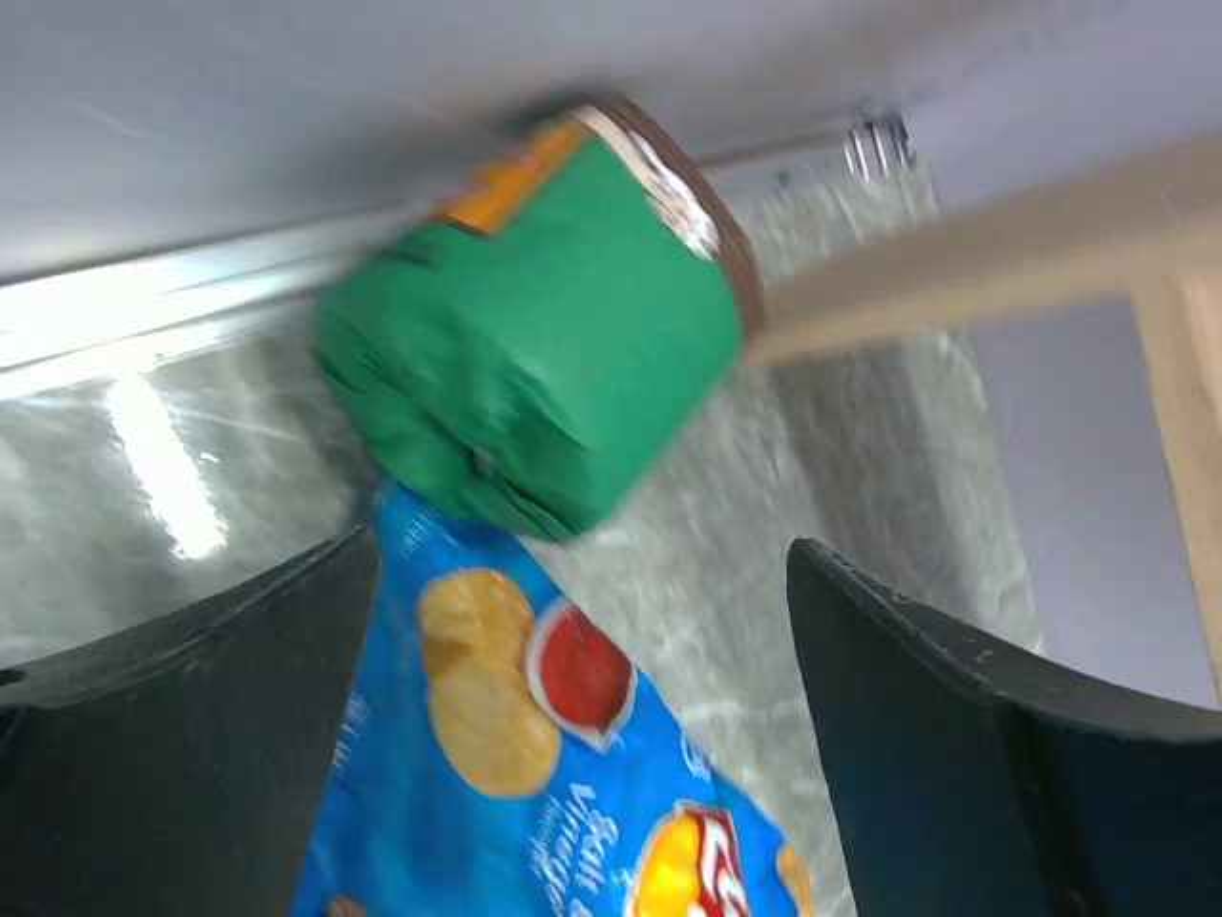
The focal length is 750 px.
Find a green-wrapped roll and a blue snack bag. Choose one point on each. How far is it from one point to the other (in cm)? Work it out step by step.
Green-wrapped roll: pixel (516, 358), depth ≈ 19.7 cm
Blue snack bag: pixel (520, 778), depth ≈ 25.5 cm
Gap in the image plane ≈ 13.6 cm
Depth gap = 25.5 − 19.7 = 5.8 cm
Straight-line distance = √(gap in the image plane² + depth gap²) = √(13.6² + 5.8²) = 14.8 cm
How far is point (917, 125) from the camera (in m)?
0.556
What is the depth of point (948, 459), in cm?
55.2
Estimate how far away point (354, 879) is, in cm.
18.5
